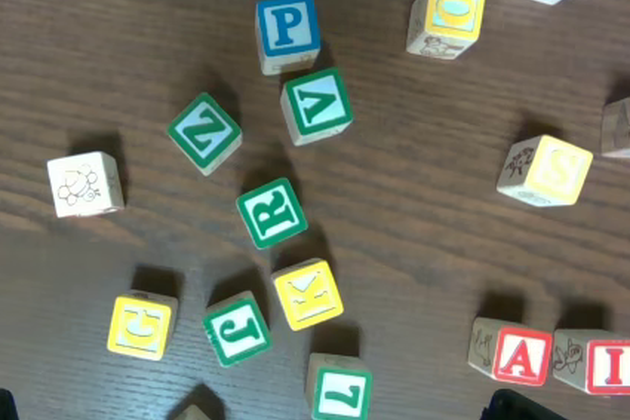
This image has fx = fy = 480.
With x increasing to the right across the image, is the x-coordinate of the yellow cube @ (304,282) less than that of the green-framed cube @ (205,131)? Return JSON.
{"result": "no"}
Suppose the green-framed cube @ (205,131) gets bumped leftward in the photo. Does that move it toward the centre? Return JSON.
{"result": "no"}
